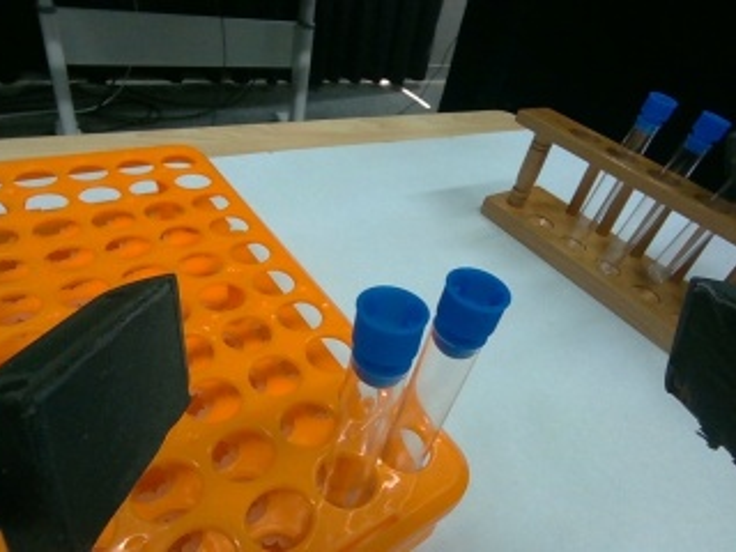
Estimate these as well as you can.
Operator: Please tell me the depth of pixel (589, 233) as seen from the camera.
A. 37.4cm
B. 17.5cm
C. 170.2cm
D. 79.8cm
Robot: A.
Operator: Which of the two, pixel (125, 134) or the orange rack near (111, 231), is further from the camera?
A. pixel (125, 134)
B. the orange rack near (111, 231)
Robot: A.
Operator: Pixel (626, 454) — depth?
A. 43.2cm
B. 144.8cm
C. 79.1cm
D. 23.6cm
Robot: D.
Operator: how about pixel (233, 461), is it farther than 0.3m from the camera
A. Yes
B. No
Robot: B.
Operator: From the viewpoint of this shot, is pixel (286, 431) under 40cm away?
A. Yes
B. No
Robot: A.
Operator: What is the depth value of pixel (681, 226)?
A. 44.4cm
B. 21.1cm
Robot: A.
